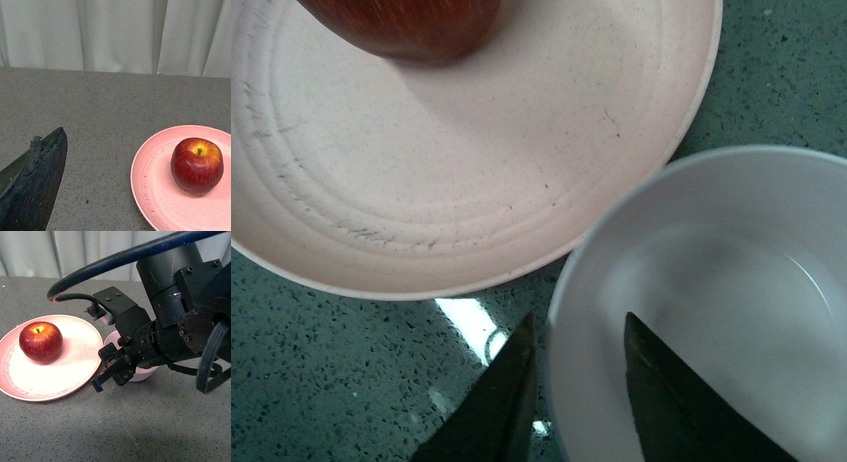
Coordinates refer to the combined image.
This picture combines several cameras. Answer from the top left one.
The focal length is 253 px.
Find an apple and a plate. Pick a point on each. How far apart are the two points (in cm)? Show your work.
Apple: pixel (197, 164), depth ~ 35.0 cm
Plate: pixel (228, 211), depth ~ 36.9 cm
Gap across the image ~ 9.1 cm
Depth gap = 36.9 - 35.0 = 1.9 cm
Straight-line distance = sqrt(gap across the image**2 + depth gap**2) = sqrt(9.1**2 + 1.9**2) = 9.3 cm
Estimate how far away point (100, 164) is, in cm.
43.5
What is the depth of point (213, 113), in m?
0.572
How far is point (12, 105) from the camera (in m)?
0.561
